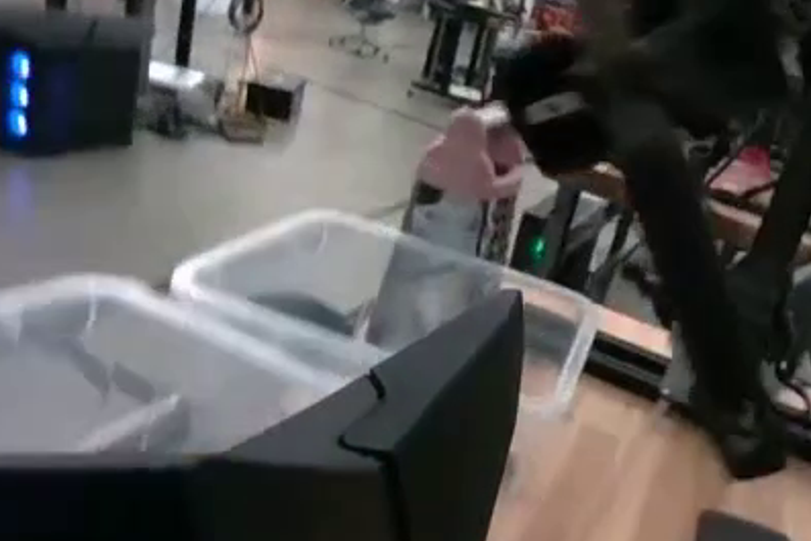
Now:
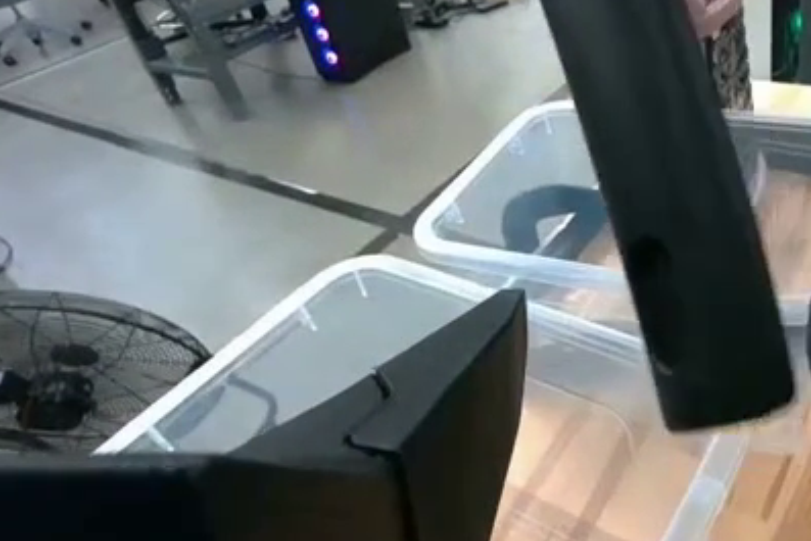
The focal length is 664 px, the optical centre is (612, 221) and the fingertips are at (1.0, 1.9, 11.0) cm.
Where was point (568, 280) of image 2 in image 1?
[334, 348]
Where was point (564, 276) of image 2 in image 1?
[331, 344]
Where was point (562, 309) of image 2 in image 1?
[330, 370]
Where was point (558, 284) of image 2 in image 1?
[325, 351]
